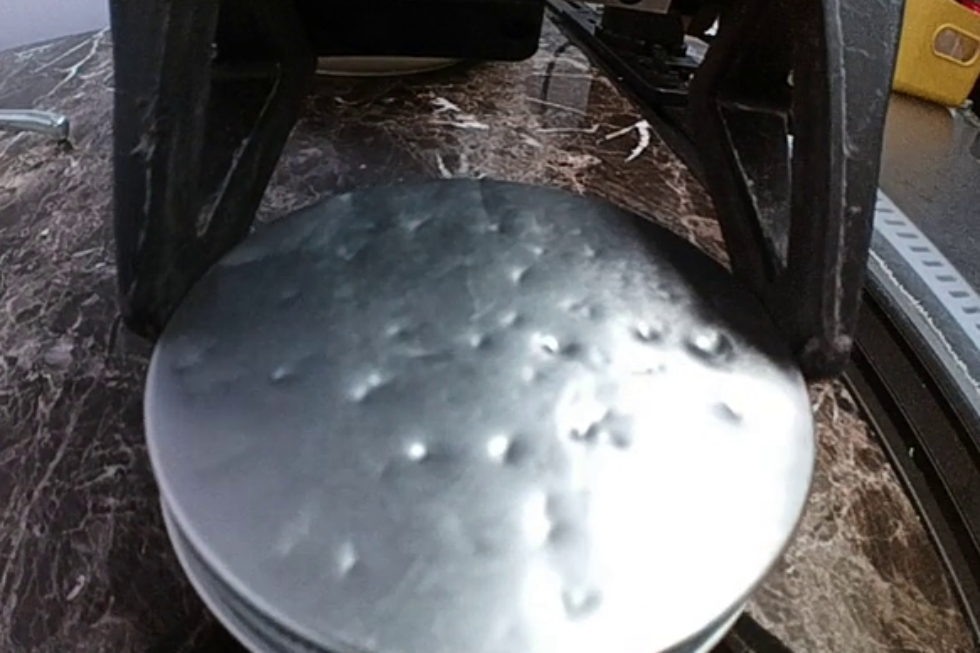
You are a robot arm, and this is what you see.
hand lateral shift for the round metal lid at (480, 430) ... Right 1 mm
gripper line to the round metal lid at (480, 430), vertical (wrist cam) ... Up 53 mm
